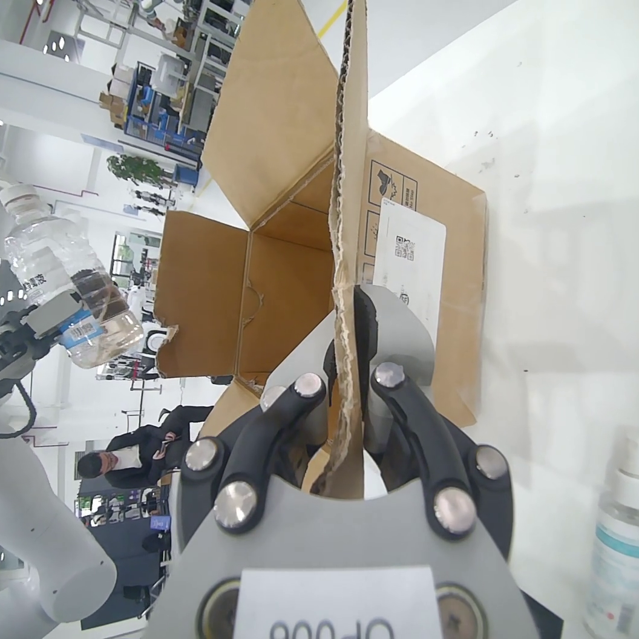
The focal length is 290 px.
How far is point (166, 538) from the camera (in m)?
3.952
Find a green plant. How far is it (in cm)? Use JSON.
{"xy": [127, 167], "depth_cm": 503.2}
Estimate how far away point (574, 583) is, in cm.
20.1
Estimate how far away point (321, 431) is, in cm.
8.6
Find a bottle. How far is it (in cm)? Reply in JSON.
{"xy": [632, 518], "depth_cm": 16.1}
